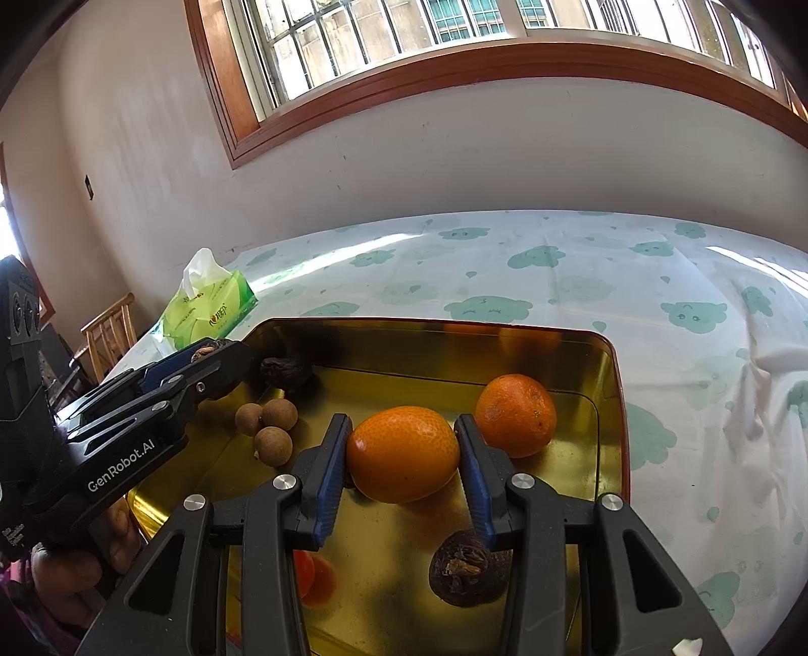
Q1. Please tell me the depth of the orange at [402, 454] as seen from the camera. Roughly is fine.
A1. That's 0.09 meters.

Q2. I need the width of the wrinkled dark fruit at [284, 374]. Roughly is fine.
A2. 0.02 meters or so.

